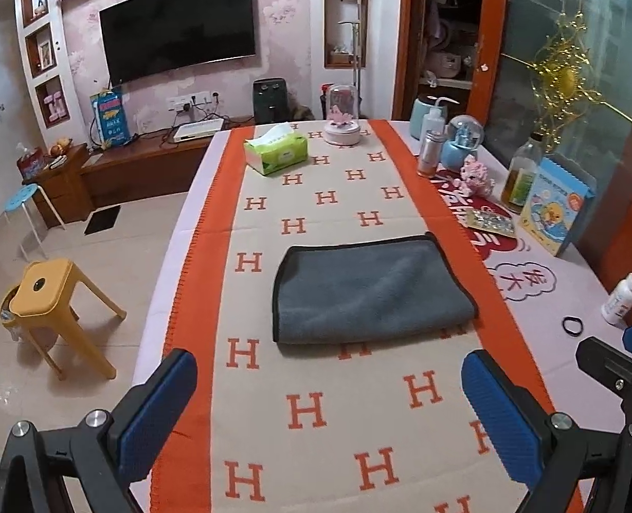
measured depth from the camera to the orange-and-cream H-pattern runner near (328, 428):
0.334 metres
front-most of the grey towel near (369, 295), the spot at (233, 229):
the grey towel near (369, 295)
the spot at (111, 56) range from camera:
1.558 metres
